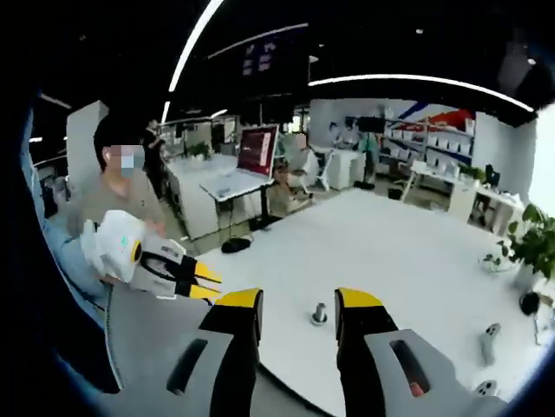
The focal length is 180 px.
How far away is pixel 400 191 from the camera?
354.1 centimetres

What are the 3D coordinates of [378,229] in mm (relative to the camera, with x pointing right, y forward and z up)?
(393, 761, -97)

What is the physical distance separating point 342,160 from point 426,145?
2773 mm

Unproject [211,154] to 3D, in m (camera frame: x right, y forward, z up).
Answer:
(-1.623, 3.341, 1.091)

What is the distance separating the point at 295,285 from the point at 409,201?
3.591 m

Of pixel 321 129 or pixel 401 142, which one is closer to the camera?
pixel 401 142

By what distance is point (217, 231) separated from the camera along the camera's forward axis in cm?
234.6

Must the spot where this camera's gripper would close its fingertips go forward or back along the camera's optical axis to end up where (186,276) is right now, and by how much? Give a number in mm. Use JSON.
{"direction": "forward", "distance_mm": 87}

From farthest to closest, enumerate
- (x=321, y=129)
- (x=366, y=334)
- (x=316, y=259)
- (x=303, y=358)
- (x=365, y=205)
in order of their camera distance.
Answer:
(x=321, y=129) → (x=365, y=205) → (x=316, y=259) → (x=303, y=358) → (x=366, y=334)

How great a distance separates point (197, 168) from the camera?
96.19 inches

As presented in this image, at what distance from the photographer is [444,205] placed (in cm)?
289.4

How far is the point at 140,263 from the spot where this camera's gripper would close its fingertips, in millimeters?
220

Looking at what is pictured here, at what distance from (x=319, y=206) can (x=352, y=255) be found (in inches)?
17.83

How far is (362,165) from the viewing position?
4013mm

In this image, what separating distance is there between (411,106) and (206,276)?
5954 mm

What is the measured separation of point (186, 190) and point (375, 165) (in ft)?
15.156

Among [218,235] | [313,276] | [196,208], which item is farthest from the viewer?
[218,235]

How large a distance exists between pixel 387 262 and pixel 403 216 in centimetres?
45.3

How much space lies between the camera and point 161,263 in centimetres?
20.1

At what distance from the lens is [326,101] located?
5611mm

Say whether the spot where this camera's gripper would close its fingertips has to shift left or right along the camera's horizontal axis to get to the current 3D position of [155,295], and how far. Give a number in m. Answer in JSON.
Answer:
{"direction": "left", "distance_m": 0.194}

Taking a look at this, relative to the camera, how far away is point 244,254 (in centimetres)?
62.5

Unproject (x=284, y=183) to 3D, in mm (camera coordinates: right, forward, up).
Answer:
(-107, 2608, 350)

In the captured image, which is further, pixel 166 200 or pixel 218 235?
pixel 166 200

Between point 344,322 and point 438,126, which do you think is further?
point 438,126

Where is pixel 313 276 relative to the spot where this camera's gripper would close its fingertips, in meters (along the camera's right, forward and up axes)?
(0.055, 0.395, -0.150)

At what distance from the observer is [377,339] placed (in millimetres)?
54
